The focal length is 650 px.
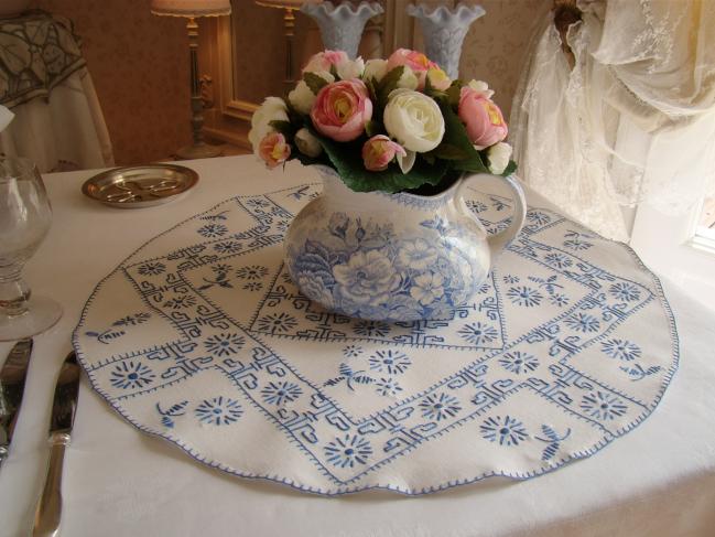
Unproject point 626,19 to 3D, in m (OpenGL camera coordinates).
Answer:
(0.57, 0.53, -1.36)

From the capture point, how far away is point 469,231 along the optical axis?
0.74m

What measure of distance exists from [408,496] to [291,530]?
0.32 feet

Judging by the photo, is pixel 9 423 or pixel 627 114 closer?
pixel 9 423

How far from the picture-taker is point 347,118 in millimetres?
631

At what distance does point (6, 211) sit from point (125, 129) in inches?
109

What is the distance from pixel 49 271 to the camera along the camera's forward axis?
2.88 ft

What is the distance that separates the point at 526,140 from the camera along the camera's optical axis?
175 centimetres

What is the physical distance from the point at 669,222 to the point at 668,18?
0.53 metres

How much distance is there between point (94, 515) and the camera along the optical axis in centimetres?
50

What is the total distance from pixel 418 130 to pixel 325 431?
296mm

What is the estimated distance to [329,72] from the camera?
2.39 feet

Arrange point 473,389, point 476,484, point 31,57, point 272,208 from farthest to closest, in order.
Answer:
point 31,57 → point 272,208 → point 473,389 → point 476,484

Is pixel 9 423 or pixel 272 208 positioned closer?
pixel 9 423

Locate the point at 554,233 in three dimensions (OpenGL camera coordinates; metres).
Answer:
(0.31, 0.06, -1.02)

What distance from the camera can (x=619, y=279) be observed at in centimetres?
88

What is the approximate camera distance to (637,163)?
153 centimetres

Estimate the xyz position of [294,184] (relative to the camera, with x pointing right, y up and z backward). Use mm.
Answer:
(-117, 156, -1206)

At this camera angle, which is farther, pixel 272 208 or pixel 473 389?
pixel 272 208

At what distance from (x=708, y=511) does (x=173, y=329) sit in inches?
22.7

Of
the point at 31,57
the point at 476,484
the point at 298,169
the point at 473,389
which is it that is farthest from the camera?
the point at 31,57

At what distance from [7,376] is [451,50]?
883mm

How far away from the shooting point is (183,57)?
3.24 meters
